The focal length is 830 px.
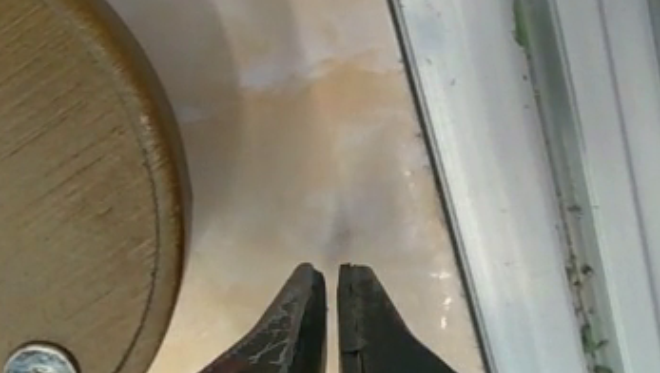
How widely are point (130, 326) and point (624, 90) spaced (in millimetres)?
102

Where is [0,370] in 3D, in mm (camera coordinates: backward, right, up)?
(-132, -52, -29)

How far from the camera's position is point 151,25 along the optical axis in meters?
0.143

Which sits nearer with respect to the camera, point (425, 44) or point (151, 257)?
point (151, 257)

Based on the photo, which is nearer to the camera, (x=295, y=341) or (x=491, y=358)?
(x=295, y=341)

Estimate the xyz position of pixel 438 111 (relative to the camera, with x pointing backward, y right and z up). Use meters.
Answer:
(-0.152, 0.020, 0.014)

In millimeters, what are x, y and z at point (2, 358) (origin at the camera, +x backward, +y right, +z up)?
(-132, -51, -27)

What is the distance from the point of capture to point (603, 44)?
0.155 metres

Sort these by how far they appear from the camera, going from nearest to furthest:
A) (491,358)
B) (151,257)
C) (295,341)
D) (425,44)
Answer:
(295,341)
(151,257)
(425,44)
(491,358)

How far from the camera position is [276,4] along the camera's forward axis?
142mm

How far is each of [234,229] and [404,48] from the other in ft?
0.151

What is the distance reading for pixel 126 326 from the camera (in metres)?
0.130

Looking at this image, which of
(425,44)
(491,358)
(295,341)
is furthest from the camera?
(491,358)

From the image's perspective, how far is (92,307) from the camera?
129 mm

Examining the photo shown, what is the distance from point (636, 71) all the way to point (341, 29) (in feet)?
0.196

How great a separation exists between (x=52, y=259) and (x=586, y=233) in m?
0.102

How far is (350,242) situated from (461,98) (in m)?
0.034

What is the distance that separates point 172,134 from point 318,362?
0.151 ft

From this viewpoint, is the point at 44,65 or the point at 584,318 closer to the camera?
the point at 44,65

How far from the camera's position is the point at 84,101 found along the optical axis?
0.119 metres

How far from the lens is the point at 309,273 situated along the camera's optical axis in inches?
5.42

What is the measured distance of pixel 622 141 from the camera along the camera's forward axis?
0.529ft

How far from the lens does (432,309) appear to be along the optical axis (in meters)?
0.163
